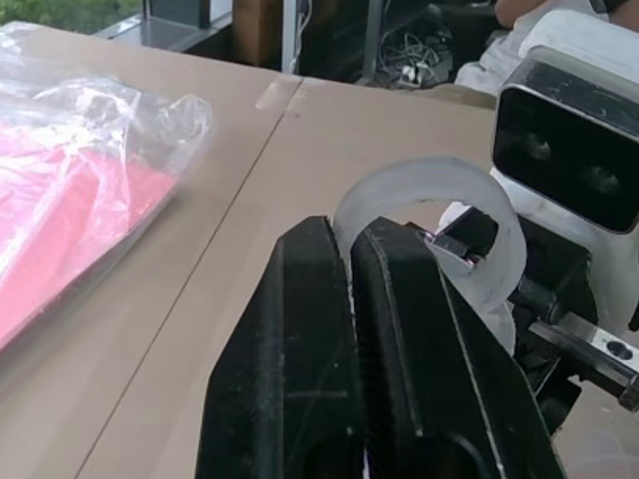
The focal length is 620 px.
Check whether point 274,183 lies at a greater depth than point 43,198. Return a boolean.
true
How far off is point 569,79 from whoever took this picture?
about 140 mm
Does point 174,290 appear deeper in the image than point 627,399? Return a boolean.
true
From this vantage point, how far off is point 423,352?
about 66 mm
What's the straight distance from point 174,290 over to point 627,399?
about 301 mm
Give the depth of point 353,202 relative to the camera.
about 129 mm
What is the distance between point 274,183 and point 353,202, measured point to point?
about 390 mm
